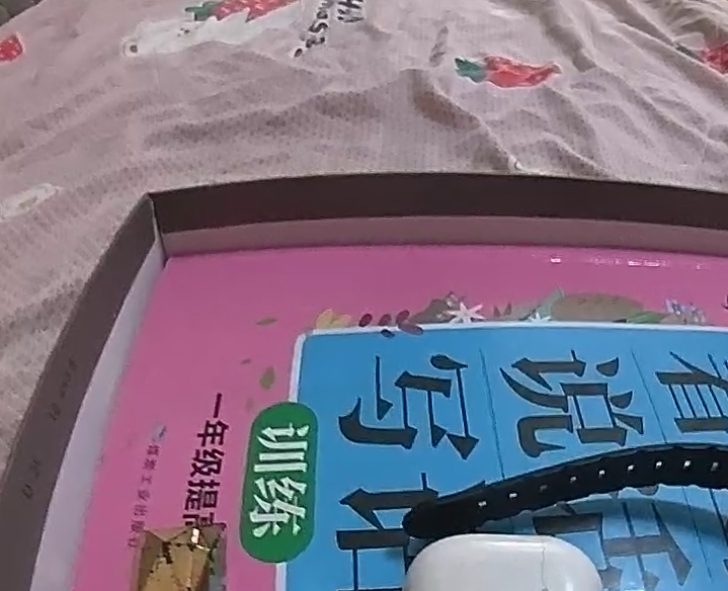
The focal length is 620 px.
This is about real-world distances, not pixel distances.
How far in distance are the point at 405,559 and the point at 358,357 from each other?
0.071m

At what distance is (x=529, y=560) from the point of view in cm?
11.5

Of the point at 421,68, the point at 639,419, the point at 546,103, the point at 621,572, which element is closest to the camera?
the point at 621,572

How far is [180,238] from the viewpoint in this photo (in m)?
0.239

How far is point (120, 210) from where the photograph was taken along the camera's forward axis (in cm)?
27.9

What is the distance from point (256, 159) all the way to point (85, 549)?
21.5cm

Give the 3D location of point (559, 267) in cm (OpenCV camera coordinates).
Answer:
(7.3, -1.2, 22.9)

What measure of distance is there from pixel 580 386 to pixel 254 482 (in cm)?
10.1

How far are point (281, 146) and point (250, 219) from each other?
0.328 ft

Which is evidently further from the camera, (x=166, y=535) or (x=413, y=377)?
(x=413, y=377)

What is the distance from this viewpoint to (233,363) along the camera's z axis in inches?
7.77

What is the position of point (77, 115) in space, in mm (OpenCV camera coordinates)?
(-191, -126, 372)

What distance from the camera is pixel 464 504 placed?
0.452 feet

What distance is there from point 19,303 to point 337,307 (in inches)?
5.24

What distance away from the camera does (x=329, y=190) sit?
23.4 cm

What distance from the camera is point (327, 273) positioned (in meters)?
0.229

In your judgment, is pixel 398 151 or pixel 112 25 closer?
pixel 398 151

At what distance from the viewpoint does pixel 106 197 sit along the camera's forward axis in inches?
11.41

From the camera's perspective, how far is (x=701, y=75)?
0.445m

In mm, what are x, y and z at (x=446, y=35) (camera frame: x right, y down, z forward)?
(52, -203, 453)

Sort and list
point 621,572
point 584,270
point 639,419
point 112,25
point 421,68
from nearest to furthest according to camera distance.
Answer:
point 621,572 < point 639,419 < point 584,270 < point 421,68 < point 112,25

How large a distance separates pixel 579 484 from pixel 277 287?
128mm

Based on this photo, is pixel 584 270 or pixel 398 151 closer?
pixel 584 270
